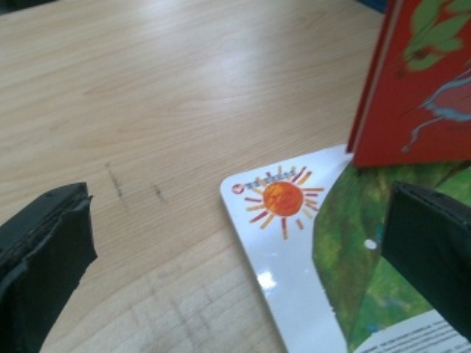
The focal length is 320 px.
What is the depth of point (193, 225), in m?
0.181
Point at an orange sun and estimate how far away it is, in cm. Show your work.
Position in the image: (287, 197)
Edge pixels: (254, 185), (309, 209)
Apparent size = √((309 − 254)² + (209 − 185)²) = 60 px
Real size ≈ 3.3 cm
Depth = focal length × real size ÷ apparent size = 320 × 3.3 ÷ 60 = 17.6 cm
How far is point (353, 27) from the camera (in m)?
0.307
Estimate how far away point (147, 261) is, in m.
0.169
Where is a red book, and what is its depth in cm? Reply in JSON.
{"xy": [434, 116], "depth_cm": 15.7}
